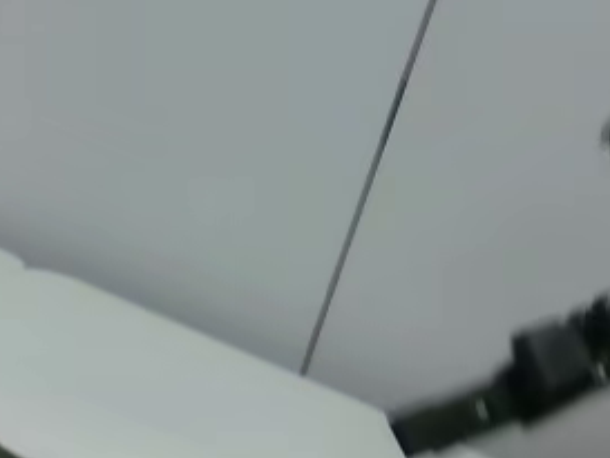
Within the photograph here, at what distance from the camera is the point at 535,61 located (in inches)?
34.08

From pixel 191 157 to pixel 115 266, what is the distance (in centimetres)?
9.6

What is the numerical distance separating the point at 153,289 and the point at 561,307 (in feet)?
0.887

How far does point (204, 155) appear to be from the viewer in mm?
925

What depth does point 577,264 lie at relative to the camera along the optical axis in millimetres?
869

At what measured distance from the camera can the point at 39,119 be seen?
956 millimetres

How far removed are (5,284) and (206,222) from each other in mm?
148

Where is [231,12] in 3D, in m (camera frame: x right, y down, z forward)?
(-0.049, -0.146, 0.913)

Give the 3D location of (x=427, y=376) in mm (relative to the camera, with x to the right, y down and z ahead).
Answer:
(78, 95, 897)

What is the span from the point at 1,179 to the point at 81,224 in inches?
2.81

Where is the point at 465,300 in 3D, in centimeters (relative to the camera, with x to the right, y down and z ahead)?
(10.1, 4.5, 88.7)

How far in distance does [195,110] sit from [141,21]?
0.240ft

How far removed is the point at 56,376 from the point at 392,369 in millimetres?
257

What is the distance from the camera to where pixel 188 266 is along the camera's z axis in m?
0.935

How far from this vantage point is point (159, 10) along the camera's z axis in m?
0.926

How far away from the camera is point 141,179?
939 mm

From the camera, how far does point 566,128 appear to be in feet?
2.835

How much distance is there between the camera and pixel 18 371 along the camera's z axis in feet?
2.335

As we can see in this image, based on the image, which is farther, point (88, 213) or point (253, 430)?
point (88, 213)

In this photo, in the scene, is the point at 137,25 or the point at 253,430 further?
the point at 137,25
